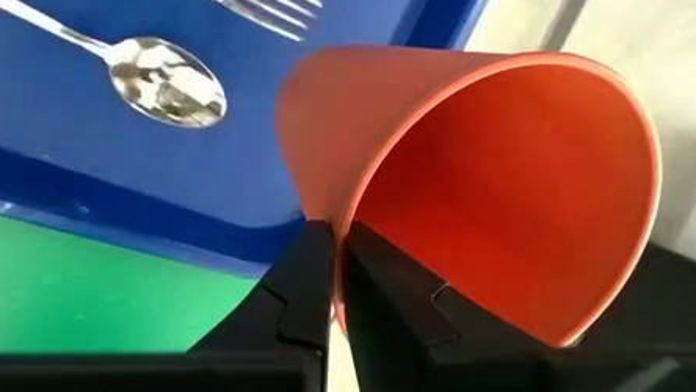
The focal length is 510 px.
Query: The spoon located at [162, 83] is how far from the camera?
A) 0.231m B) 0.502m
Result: A
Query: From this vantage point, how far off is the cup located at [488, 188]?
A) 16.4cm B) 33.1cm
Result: A
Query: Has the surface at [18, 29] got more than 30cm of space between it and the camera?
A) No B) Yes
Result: A
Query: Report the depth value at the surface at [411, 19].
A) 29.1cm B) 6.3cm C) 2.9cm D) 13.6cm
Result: A
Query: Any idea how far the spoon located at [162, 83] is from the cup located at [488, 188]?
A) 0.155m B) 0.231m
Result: A
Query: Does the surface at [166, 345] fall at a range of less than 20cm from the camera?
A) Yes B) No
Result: B
